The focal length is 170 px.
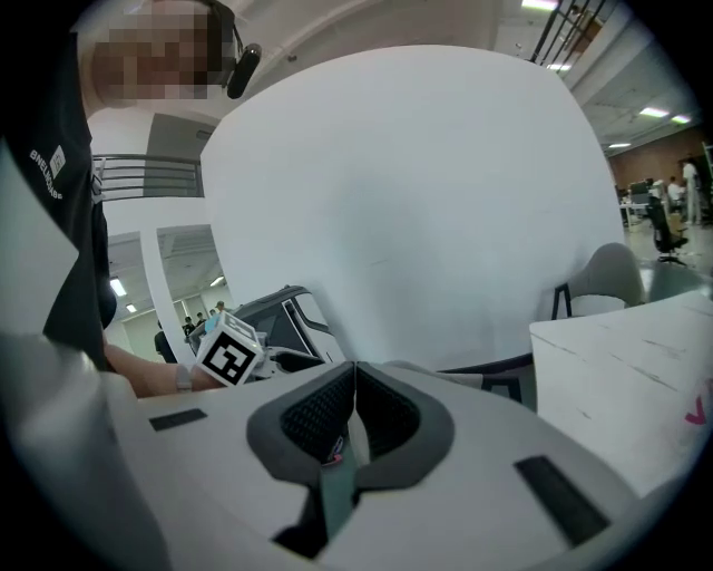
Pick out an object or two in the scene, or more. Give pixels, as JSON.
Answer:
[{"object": "table", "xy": [635, 368]}]

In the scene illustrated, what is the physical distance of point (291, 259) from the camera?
139.8 cm

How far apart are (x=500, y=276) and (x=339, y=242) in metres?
1.088

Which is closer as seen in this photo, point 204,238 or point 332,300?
point 332,300

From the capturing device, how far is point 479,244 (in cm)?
85.9

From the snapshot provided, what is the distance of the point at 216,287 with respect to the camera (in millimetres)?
4486

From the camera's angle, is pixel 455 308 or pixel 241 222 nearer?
pixel 455 308

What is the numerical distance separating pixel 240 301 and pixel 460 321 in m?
2.339

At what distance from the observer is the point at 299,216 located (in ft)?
4.201

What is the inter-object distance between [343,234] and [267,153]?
3.848 ft

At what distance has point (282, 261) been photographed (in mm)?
1443

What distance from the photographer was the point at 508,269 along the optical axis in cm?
81.4

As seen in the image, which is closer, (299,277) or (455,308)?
(455,308)

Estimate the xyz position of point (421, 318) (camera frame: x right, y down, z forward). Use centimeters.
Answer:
(42.8, 26.2, 108.8)

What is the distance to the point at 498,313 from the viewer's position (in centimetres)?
88.3

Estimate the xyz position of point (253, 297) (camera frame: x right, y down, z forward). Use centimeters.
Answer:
(-119.2, 19.9, 172.9)

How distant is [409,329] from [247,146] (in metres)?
2.401

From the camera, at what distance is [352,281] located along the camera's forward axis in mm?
1226
